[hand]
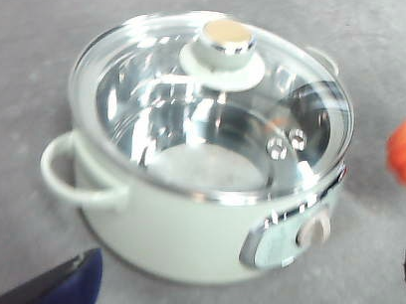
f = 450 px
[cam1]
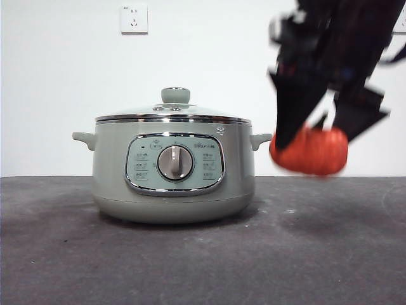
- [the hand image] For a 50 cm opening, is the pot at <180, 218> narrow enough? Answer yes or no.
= yes
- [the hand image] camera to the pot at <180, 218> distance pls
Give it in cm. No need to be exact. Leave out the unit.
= 32
